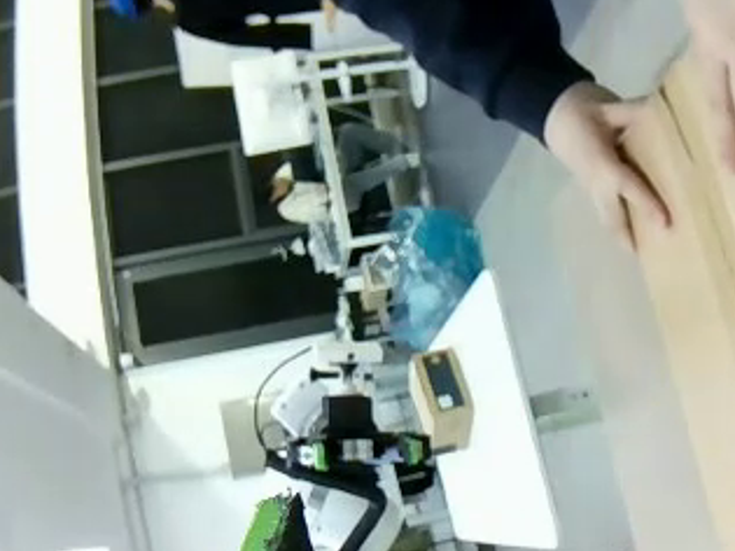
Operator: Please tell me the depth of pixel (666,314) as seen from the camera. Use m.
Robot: 0.615 m.
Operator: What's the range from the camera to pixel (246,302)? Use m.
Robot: 5.371 m.
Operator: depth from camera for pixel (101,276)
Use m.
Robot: 5.002 m.
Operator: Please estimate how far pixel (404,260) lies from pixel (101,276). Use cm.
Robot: 215.0 cm.
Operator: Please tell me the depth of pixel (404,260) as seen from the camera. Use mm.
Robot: 3802 mm.
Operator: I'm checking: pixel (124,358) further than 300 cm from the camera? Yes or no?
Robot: Yes.
